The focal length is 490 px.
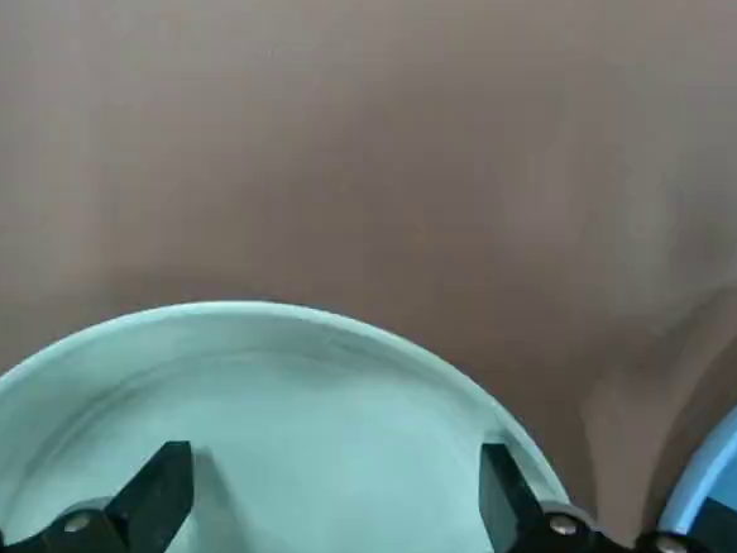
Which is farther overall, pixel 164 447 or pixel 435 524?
pixel 435 524

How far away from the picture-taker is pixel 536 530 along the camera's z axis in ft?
0.306

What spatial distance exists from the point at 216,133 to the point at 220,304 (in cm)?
5.5

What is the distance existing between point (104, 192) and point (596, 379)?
16.5 centimetres

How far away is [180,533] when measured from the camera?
151 millimetres

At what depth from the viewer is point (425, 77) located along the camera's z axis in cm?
14.8

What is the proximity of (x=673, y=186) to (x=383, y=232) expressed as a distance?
9.2cm

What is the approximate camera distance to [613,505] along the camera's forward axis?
16.5 cm

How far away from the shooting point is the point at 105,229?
147mm

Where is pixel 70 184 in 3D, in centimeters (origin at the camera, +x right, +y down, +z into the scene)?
(-8.9, -2.8, 14.5)

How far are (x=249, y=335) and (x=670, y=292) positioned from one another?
0.438ft

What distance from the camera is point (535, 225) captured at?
15.4 cm

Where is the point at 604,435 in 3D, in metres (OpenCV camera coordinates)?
(0.079, 0.054, 0.163)

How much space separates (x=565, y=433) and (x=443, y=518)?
49 mm

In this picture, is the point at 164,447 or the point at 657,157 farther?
the point at 657,157

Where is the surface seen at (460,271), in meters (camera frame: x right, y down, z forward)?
(0.029, -0.002, 0.154)

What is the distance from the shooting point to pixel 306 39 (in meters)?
0.144

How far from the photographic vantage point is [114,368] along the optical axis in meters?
0.135

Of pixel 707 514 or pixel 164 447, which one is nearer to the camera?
pixel 164 447

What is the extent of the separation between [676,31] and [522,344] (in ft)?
0.347

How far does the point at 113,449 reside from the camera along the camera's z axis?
0.474ft
